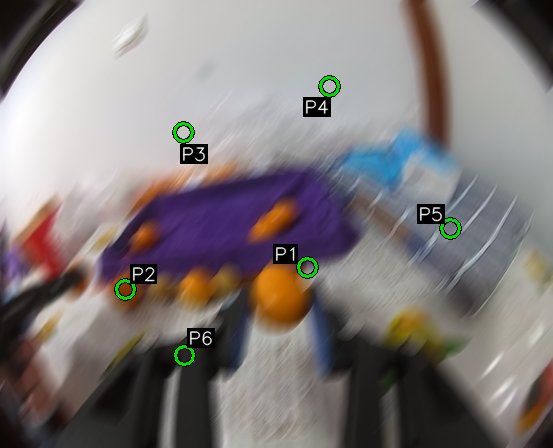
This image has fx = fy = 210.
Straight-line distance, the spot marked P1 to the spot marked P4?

around 46.3 cm

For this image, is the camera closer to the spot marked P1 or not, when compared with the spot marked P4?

yes

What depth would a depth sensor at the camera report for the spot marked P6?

around 5.9 cm

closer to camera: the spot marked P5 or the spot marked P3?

the spot marked P5

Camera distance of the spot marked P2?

around 19.0 cm

